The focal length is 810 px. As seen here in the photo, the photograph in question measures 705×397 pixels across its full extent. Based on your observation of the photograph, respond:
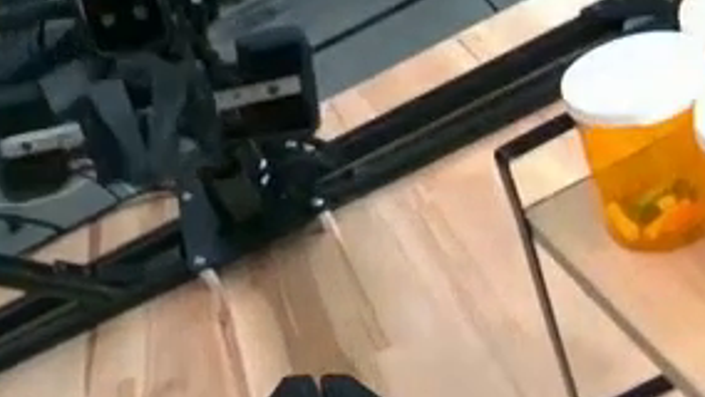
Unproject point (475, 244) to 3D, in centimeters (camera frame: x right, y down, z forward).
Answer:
(8.3, 3.3, 57.2)

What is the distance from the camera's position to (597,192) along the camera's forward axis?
0.311m

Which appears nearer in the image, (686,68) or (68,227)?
(686,68)

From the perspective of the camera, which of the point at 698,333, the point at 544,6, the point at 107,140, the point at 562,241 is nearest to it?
the point at 698,333

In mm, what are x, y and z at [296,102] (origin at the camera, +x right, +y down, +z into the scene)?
(-33, -54, 462)

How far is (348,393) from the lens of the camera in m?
0.096

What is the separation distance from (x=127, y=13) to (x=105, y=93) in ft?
0.154

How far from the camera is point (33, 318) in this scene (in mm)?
679

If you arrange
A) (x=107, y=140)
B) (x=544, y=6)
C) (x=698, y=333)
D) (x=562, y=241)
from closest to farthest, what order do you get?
1. (x=698, y=333)
2. (x=562, y=241)
3. (x=107, y=140)
4. (x=544, y=6)

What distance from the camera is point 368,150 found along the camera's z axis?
695mm

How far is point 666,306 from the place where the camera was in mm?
283

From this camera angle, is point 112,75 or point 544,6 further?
point 544,6

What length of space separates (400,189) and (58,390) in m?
0.319

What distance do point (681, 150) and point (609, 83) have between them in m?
0.032

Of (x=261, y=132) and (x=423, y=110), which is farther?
(x=423, y=110)

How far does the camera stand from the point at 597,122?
27.6 centimetres

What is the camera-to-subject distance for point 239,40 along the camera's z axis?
17.82 inches

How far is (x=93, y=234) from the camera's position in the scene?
783 millimetres

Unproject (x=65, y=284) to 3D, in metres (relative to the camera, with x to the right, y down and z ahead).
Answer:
(-0.238, 0.070, 0.640)

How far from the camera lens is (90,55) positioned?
43.7 cm

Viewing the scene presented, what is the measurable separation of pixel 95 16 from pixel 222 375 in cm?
26.3

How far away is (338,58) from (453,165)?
2352mm

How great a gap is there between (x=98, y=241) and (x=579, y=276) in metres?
0.562
